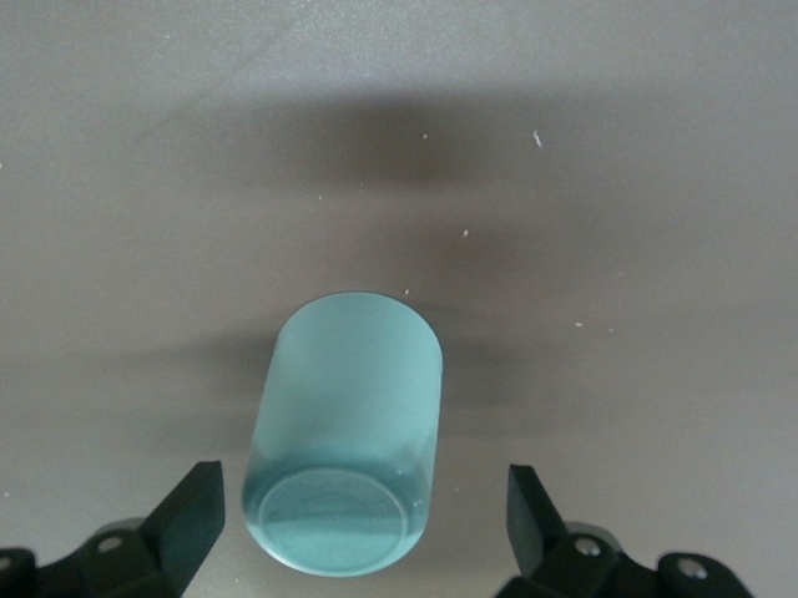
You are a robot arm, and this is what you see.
how far should the hand go to the side and up or down to be in front of the blue cup
Answer in meters.
Answer:
left by 0.006 m, up by 0.021 m
